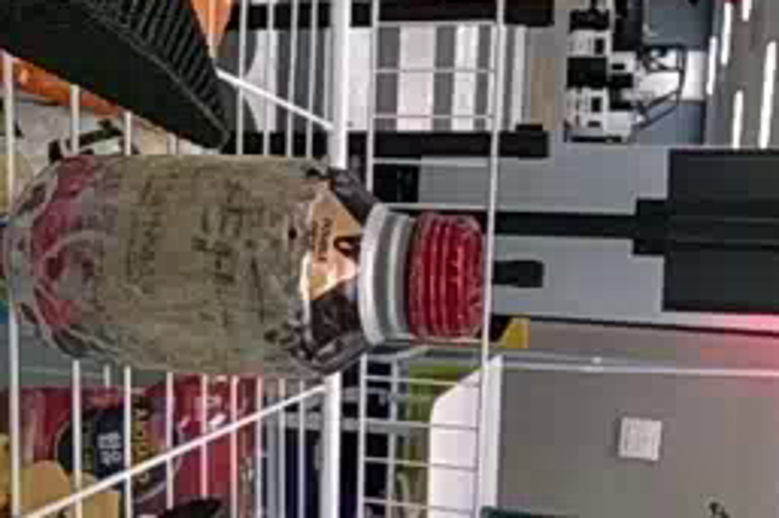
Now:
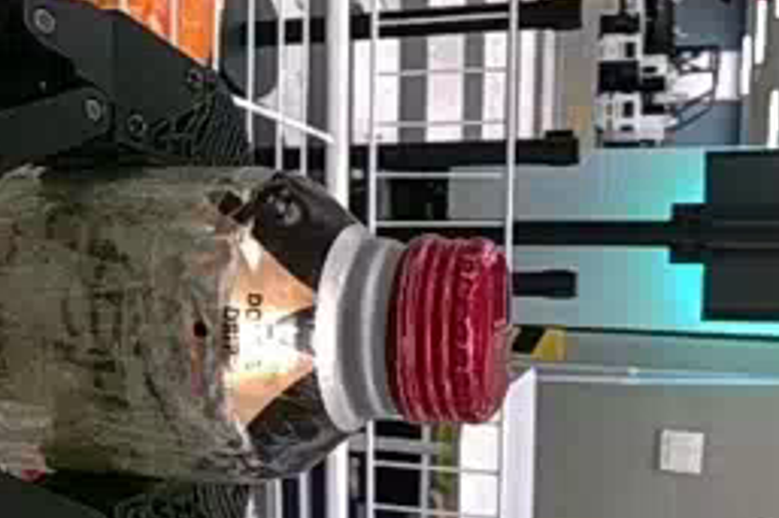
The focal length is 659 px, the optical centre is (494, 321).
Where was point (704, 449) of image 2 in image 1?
[662, 437]
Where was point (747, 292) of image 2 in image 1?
[704, 285]
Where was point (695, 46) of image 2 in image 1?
[663, 45]
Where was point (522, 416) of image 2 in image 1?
[490, 403]
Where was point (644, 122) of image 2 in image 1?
[611, 118]
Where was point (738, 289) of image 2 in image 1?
[696, 282]
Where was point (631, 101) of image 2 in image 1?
[599, 97]
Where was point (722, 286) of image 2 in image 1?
[682, 278]
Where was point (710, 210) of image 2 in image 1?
[672, 206]
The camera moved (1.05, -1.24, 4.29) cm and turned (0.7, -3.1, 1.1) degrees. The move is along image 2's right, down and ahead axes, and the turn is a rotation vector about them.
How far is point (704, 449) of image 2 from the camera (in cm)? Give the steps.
Match in image 1: (662, 437)
Lens distortion: small
With the camera's turn undone = (662, 437) rotated by (-0.7, 3.1, -1.1) degrees = (703, 444)
Disparity in y = 444 - 449 = -5 px, too small to triangulate
Depth by eye ≈ 193.0 cm
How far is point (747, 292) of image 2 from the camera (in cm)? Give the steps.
Match in image 1: (704, 285)
Lens distortion: small
With the camera's turn undone = (704, 285) rotated by (-0.7, 3.1, -1.1) degrees = (743, 288)
Disparity in x = 743 - 747 = -4 px, too small to triangulate
Depth by eye ≈ 124.5 cm
